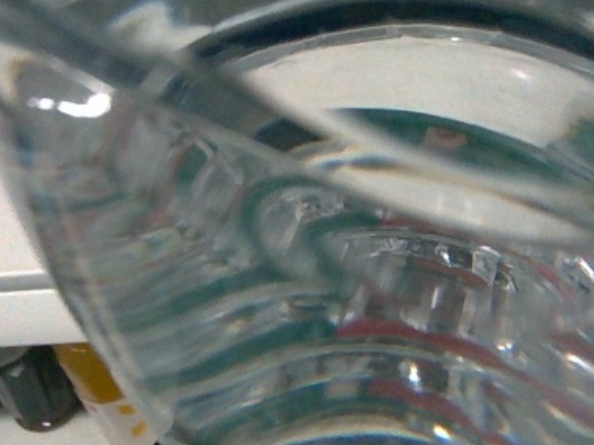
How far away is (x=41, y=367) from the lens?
53.8cm

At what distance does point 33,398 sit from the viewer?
1.797 ft

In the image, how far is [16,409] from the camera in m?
0.554

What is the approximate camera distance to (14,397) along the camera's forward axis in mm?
543
